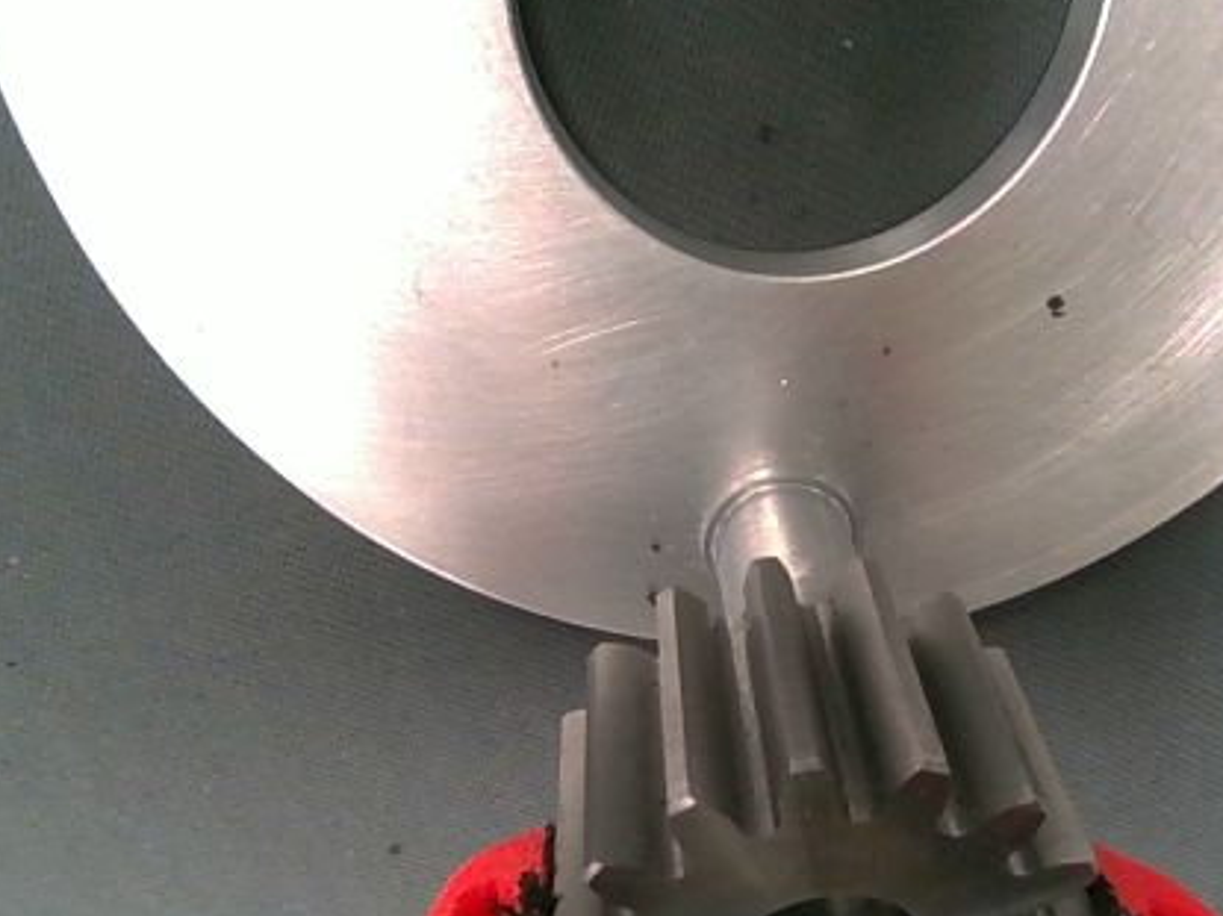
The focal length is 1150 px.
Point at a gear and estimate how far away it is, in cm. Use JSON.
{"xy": [823, 849], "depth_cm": 7.8}
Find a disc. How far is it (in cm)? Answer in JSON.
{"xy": [302, 151], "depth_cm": 10.1}
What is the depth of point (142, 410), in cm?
11.7
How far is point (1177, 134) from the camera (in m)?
0.104
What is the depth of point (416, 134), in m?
0.101
